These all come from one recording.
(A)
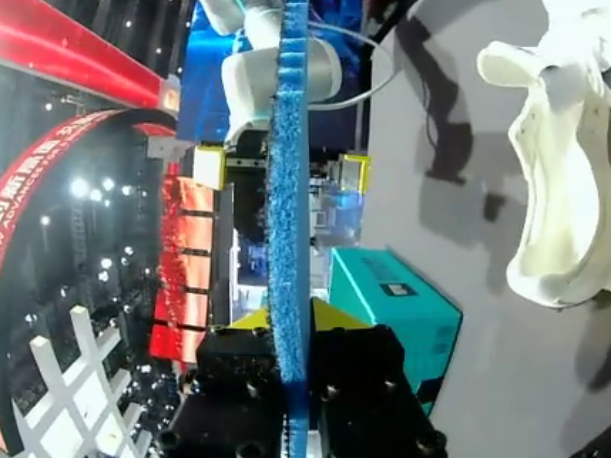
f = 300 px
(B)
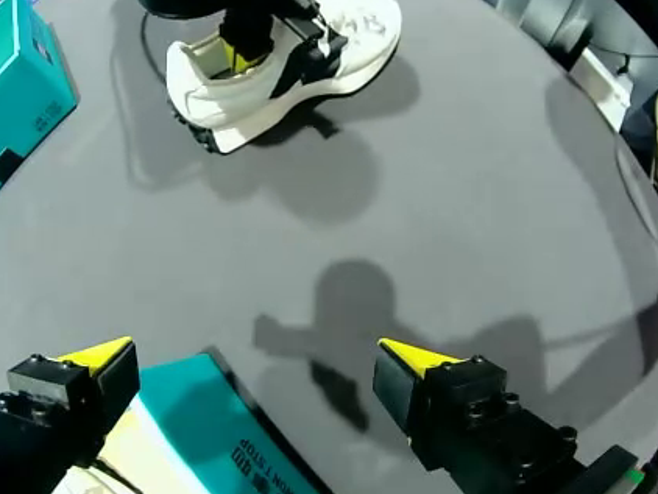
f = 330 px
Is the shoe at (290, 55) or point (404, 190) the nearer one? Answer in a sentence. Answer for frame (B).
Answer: Comparing the shoe at (290, 55) and point (404, 190), the smaller distance from the camera belongs to the shoe at (290, 55).
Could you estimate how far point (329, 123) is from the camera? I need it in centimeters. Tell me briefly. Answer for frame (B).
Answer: The scene depth at point (329, 123) is 33.4 centimetres.
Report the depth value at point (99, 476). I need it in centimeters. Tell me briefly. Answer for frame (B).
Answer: Measured from the camera, point (99, 476) is 21.8 centimetres away.
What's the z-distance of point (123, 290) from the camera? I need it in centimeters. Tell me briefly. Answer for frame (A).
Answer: Along the camera's viewing axis, point (123, 290) is 509.2 centimetres out.
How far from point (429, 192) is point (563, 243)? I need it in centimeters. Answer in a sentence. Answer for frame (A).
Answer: Point (429, 192) lies at a distance from point (563, 243) of about 39.1 centimetres.
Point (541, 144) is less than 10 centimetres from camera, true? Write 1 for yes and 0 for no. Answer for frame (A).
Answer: 0
